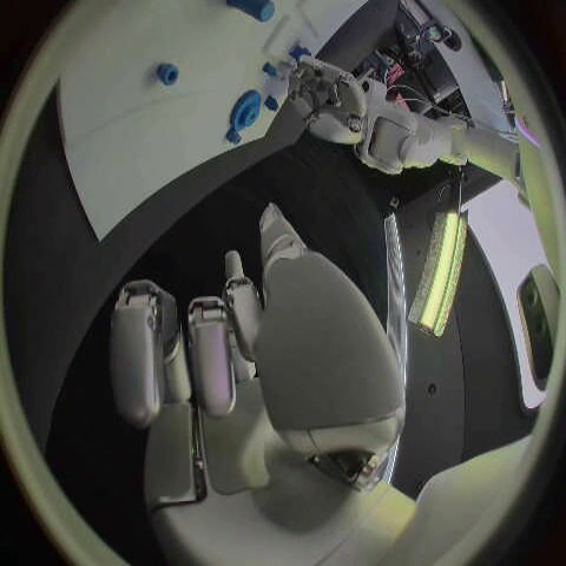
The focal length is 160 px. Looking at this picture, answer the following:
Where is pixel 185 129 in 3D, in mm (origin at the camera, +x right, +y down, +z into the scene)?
(-113, -150, 140)

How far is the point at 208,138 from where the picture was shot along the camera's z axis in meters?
0.19

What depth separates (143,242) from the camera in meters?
0.23

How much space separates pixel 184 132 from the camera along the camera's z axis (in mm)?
143

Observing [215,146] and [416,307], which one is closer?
[215,146]

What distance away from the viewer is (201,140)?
7.21 inches

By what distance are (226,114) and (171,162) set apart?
0.327 ft

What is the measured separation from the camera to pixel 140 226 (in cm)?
19.4

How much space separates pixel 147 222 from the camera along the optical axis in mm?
207

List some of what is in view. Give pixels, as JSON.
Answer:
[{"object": "board", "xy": [131, 131]}]

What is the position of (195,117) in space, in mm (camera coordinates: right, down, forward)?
(-101, -161, 137)

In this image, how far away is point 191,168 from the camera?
0.698 ft

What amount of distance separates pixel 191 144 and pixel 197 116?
0.04 meters

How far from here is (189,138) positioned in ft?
0.52

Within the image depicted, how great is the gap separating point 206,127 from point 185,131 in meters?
0.04

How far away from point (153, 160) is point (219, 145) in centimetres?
13.5

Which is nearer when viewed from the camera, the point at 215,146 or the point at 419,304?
the point at 215,146

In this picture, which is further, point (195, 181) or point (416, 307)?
point (416, 307)
